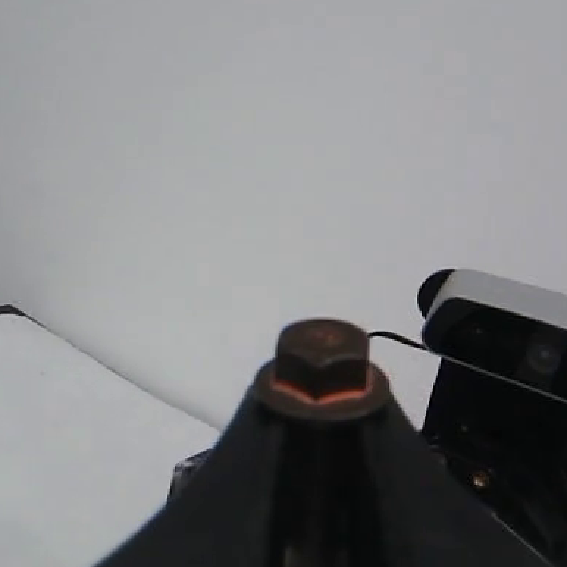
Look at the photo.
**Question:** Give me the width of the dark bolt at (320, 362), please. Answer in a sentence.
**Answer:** The dark bolt at (320, 362) measures 1.4 cm across.

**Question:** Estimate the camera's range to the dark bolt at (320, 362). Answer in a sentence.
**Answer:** The range from the camera to the dark bolt at (320, 362) is 10.4 cm.

